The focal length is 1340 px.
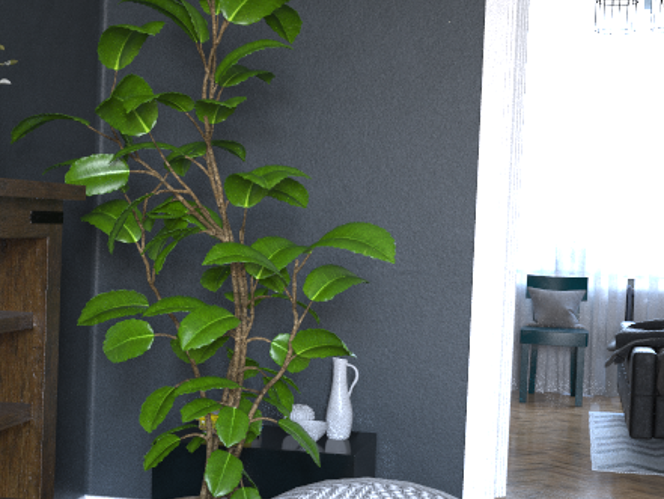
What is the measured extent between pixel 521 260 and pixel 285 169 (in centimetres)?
555

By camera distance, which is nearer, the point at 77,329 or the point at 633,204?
the point at 77,329

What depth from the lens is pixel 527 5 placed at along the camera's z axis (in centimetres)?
544

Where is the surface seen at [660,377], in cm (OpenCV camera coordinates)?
(154, 60, 625)

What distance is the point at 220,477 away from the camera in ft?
11.1

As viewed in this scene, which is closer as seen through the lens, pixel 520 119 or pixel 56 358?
pixel 56 358

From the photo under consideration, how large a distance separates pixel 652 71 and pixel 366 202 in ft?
15.8

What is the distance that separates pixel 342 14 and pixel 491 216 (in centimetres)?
87

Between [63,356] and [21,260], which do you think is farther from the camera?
[63,356]

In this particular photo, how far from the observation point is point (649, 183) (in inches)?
349

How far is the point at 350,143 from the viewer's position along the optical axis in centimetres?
463

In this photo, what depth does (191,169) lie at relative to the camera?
186 inches

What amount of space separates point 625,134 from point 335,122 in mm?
4675

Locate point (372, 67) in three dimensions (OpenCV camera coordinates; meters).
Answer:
(0.14, -0.63, 4.61)

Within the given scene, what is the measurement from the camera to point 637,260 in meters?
8.90

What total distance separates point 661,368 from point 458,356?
6.62ft

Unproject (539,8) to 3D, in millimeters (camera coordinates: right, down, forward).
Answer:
(1391, -1611, 8985)

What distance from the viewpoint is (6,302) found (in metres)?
3.38

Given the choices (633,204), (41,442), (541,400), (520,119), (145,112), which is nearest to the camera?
(41,442)

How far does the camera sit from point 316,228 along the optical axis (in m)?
4.65

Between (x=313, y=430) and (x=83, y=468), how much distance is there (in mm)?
1007

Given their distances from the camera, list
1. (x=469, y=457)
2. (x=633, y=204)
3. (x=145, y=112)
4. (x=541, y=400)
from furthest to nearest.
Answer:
(x=633, y=204) → (x=541, y=400) → (x=469, y=457) → (x=145, y=112)

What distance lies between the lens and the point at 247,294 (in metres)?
3.68
